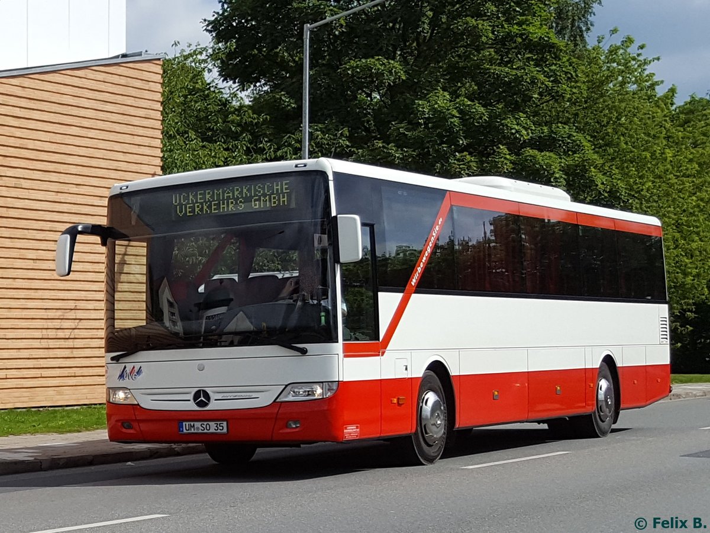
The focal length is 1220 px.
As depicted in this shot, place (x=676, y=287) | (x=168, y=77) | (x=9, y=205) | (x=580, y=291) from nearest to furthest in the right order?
(x=580, y=291), (x=9, y=205), (x=168, y=77), (x=676, y=287)

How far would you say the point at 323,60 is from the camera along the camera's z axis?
3916 centimetres

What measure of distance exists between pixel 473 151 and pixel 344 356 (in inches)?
1032

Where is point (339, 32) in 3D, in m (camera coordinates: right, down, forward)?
(-0.48, -7.46, 38.88)

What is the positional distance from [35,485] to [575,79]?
30.5 meters

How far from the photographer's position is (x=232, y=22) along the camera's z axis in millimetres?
40719

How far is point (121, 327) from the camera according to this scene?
42.6 feet

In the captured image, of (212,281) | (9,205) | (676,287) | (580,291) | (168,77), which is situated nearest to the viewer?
(212,281)

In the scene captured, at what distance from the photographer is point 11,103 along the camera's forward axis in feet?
72.7

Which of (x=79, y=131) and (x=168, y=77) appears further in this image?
(x=168, y=77)

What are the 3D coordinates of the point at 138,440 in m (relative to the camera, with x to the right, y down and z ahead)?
(-2.28, 1.83, 12.78)

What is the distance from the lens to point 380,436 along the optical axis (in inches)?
496

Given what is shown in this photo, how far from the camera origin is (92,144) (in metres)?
23.7

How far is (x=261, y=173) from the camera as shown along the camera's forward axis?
1259 cm

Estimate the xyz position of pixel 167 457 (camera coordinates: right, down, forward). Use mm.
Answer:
(-2458, 2505, 15961)

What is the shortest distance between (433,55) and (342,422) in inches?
1131

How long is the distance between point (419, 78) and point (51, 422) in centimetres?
2143

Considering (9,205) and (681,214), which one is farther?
(681,214)

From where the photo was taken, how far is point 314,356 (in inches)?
474

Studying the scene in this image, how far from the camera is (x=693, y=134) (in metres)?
59.5

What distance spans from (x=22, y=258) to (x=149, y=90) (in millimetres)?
4705

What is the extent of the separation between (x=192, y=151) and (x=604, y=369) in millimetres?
14968

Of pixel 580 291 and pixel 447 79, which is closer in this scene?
pixel 580 291
